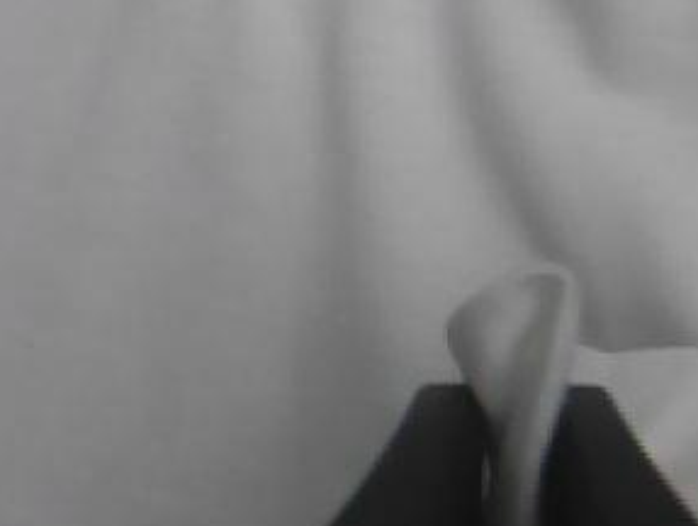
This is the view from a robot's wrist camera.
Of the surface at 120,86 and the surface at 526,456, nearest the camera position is the surface at 526,456.
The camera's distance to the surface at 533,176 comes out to 17.9 cm.
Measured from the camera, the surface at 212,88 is 19.7 cm away.
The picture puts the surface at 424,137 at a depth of 18.5 cm.
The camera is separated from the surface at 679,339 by 17.2 cm.
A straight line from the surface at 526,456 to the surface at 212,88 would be 10.4 cm long.
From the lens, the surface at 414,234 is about 18.6 cm away.
